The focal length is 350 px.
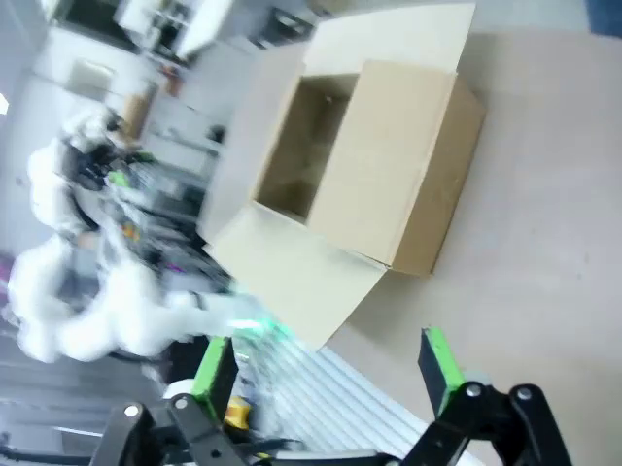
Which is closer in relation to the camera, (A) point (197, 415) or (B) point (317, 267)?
(A) point (197, 415)

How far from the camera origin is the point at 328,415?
733 mm

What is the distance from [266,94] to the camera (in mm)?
880

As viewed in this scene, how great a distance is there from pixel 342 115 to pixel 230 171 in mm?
419

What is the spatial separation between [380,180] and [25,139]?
569.1cm

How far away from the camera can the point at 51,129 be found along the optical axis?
402.9 cm

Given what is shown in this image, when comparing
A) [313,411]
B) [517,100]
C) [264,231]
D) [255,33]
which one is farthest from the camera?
[255,33]

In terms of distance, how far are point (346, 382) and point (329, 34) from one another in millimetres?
698

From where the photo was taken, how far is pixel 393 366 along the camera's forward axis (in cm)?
48.2

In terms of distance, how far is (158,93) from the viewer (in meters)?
1.933

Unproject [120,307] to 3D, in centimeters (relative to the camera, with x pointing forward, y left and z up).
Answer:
(74.7, 45.9, -15.8)

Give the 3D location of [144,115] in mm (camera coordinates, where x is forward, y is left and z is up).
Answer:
(1934, 1048, 791)

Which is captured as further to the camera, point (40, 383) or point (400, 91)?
point (40, 383)

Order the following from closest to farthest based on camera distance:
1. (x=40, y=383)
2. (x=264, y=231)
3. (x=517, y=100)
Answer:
(x=517, y=100), (x=264, y=231), (x=40, y=383)

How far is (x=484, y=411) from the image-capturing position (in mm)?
90

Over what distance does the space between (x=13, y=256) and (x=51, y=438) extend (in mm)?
3666

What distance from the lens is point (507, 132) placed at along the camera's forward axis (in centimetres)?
40.3

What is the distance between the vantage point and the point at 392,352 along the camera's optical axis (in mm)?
487

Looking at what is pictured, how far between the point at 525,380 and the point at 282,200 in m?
0.535

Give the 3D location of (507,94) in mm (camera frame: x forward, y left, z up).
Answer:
(406, -272, 204)

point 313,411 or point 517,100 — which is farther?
point 313,411

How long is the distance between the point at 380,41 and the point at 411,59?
81 millimetres

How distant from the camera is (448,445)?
0.077m
